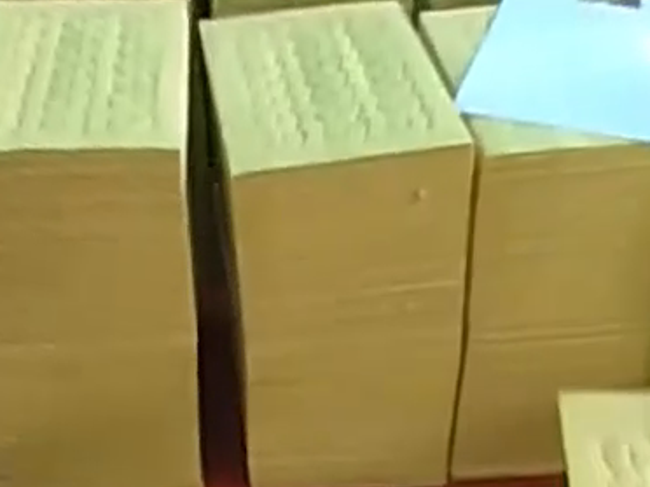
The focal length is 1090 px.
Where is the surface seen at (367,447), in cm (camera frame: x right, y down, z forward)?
(2.4, 11.6, 61.5)

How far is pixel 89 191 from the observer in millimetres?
516

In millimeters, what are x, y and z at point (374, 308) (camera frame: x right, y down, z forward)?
(26, 34, 570)

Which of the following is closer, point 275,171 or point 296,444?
point 275,171

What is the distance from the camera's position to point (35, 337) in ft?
1.83

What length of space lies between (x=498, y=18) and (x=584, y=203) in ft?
0.49

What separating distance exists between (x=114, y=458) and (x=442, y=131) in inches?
10.07

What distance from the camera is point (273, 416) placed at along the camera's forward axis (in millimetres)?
596

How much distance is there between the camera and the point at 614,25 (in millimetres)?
666

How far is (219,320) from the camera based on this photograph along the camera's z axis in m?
0.60

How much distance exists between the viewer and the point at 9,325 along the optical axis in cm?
55.0

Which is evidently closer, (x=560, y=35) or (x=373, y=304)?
(x=373, y=304)

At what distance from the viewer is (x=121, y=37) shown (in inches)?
22.99

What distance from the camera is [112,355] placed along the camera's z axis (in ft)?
1.88

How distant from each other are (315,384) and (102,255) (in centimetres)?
13.7

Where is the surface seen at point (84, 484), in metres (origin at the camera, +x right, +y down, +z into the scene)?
(-0.136, 0.136, 0.607)

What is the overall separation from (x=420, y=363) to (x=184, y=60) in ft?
0.68

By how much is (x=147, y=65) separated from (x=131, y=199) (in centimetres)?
8.0

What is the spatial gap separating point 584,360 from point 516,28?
0.651 feet

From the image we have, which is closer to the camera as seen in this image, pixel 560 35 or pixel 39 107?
pixel 39 107

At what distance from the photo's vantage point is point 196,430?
1.966 ft
